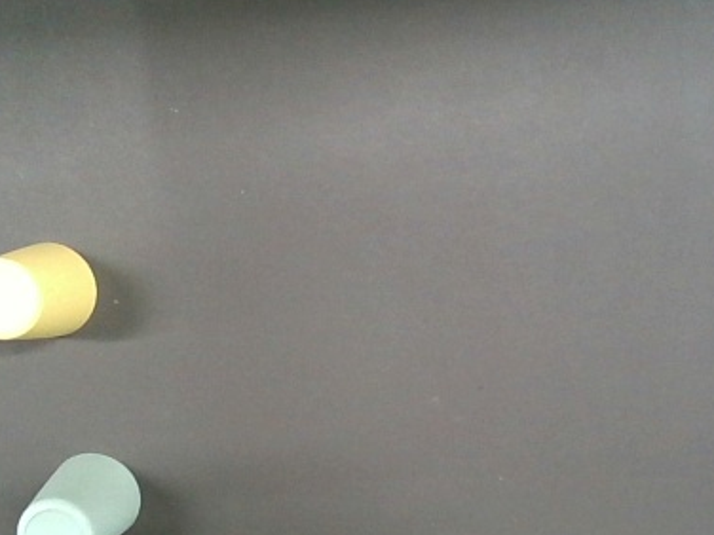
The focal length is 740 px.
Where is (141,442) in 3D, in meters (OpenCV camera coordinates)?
(-0.178, 0.145, 0.595)

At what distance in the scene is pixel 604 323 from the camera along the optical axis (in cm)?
59.4

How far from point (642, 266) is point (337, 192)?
0.25 meters

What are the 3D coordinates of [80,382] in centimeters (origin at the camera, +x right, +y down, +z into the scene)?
(-22.6, 9.4, 59.2)

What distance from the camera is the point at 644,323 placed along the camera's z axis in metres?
0.59

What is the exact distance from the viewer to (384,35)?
1.906ft

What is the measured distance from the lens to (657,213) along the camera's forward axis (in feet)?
1.93

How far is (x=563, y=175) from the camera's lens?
0.59 meters

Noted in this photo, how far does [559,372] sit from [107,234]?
1.248ft

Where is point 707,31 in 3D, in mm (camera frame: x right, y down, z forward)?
(271, -182, 583)

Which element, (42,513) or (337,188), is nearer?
(42,513)

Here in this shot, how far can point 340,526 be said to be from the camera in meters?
0.60

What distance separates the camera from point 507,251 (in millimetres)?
590

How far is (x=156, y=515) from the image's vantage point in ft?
1.96

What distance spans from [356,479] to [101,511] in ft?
0.66

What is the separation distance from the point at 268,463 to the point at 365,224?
8.33 inches

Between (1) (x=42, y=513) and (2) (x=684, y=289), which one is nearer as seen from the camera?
(1) (x=42, y=513)

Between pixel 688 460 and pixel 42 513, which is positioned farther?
pixel 688 460

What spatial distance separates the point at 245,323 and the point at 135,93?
198mm

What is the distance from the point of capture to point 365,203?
58.7cm

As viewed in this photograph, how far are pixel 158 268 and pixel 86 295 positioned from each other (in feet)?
0.20
